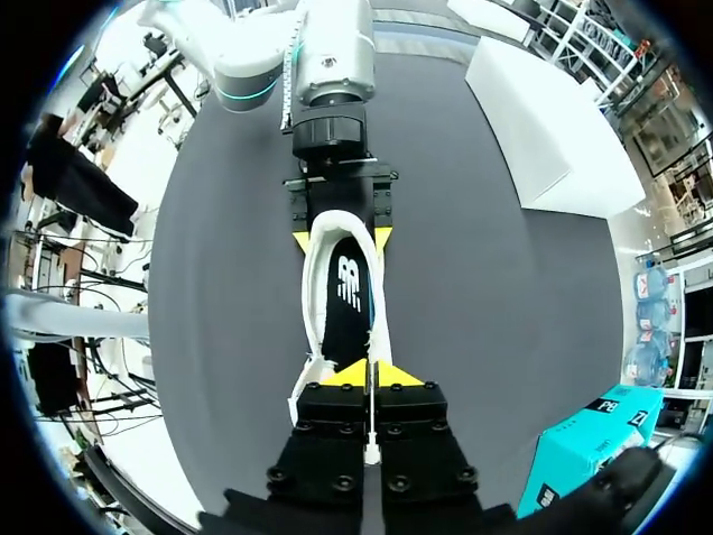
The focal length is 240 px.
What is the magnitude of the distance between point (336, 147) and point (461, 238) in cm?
21.4

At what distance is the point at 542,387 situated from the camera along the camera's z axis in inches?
9.86

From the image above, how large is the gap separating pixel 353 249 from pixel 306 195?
88mm

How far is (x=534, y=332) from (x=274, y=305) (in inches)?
15.01

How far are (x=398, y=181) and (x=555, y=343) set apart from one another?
365 millimetres

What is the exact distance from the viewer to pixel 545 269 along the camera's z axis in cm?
28.9

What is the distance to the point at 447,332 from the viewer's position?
282 mm

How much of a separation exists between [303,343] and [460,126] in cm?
45.1

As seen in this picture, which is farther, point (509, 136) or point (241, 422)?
point (509, 136)

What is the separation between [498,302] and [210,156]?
1.860 feet

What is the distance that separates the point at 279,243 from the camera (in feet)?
1.037

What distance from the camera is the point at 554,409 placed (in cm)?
23.7

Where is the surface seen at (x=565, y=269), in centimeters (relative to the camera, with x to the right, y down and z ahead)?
(35.8, 0.1, 28.6)

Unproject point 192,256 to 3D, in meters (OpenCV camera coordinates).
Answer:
(-0.273, -0.020, 0.321)

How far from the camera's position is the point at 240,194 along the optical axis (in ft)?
1.109

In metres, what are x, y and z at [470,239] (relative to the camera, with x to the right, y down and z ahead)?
(0.161, -0.041, 0.305)

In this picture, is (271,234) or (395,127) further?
(395,127)

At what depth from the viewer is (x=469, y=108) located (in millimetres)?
363

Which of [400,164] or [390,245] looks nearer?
[390,245]

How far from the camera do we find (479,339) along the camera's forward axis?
0.277 m

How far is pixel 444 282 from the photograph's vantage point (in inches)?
11.62
